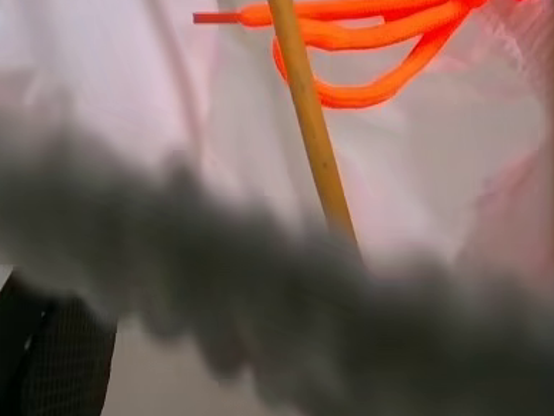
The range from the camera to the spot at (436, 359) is 9 cm.
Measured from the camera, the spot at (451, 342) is 9 cm away.
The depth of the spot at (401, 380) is 9 cm.
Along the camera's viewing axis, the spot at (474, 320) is 9 cm out.
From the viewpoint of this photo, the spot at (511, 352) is 9 cm away.
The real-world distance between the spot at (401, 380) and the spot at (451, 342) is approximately 1 cm.
